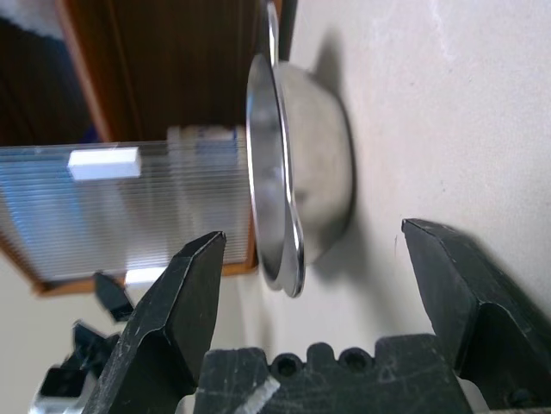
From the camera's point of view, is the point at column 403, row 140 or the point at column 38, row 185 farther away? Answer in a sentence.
Ranking the point at column 38, row 185 and the point at column 403, row 140 by depth, the farther comes out as the point at column 38, row 185.

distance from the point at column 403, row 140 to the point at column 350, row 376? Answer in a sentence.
Going straight from the point at column 403, row 140 to the point at column 350, row 376 covers 9.2 centimetres.

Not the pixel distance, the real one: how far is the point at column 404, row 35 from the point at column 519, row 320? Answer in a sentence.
The distance of the point at column 404, row 35 from the point at column 519, row 320 is about 10.4 centimetres.

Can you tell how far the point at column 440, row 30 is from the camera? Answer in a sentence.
The depth at the point at column 440, row 30 is 10.5 centimetres.

